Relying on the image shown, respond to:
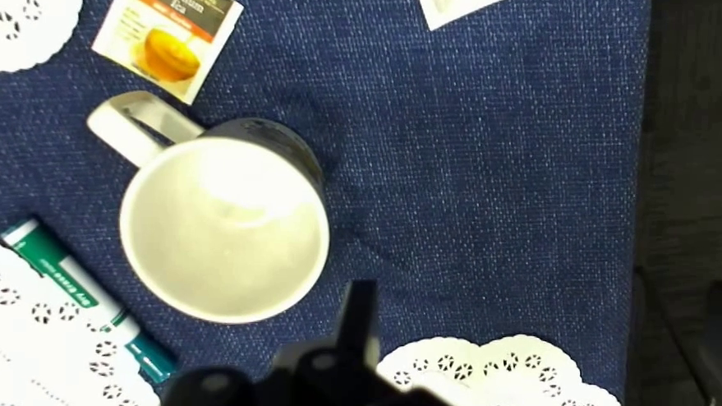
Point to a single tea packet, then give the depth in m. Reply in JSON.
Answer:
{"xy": [169, 16], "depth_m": 0.348}

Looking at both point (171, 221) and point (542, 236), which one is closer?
point (171, 221)

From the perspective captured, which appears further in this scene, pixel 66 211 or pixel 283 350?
pixel 283 350

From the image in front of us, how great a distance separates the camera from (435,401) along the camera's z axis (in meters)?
0.09

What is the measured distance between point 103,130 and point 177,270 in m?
0.08

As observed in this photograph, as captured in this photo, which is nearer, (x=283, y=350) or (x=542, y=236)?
(x=542, y=236)

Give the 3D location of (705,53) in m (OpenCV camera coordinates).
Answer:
(0.657, -0.287, 1.104)

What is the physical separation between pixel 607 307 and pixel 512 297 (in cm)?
7.1

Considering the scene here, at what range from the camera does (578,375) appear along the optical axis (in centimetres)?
43.0

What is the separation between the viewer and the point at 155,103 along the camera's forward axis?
337mm

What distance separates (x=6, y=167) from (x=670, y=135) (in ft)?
3.74

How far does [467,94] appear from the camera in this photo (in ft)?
1.19

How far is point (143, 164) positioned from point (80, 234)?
0.414ft

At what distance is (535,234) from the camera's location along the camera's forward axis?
15.48 inches

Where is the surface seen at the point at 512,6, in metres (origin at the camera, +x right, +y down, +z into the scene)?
(0.087, -0.112, 0.343)

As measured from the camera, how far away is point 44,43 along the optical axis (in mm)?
351

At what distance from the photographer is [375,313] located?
0.14m

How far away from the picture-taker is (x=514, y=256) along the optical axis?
0.40 metres
